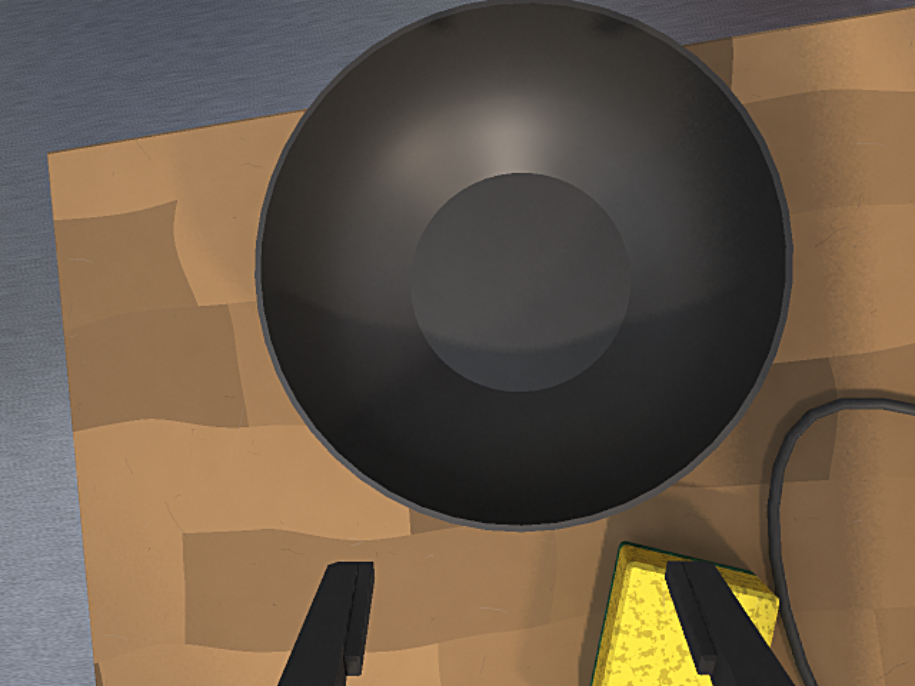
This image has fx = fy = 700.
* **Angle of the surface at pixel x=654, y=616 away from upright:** 90°
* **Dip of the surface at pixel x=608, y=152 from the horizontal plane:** 37°
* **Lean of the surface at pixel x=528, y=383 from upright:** 89°
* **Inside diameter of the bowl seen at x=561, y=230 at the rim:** 19.4cm
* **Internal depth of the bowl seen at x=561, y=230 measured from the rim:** 6.4cm
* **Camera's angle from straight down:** 8°
